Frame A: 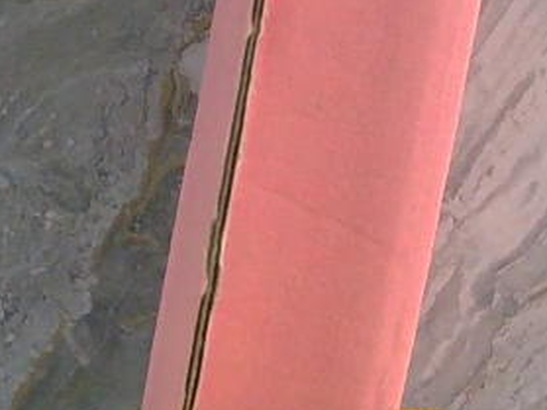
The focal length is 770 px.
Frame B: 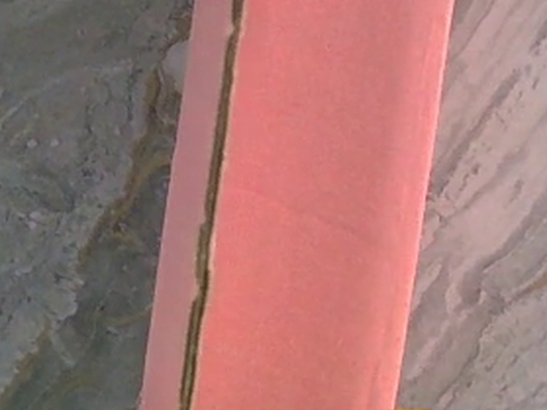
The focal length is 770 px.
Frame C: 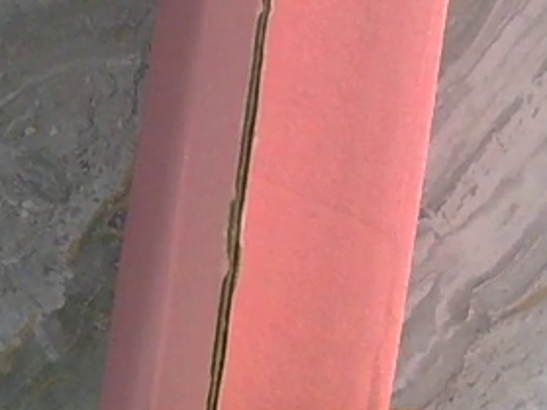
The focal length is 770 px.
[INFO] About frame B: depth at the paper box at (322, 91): 80 millimeters
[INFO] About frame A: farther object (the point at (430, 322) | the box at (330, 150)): The point at (430, 322)
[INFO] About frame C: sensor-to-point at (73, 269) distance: 219 millimeters
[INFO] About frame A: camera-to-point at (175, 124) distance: 221 millimeters
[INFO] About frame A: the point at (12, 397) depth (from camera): 229 millimeters
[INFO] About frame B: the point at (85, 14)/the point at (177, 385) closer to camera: The point at (177, 385)
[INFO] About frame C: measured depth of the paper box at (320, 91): 78 millimeters
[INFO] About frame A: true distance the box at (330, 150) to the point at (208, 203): 14 millimeters
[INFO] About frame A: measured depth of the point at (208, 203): 81 millimeters
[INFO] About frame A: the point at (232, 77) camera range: 81 millimeters
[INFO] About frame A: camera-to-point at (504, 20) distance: 211 millimeters
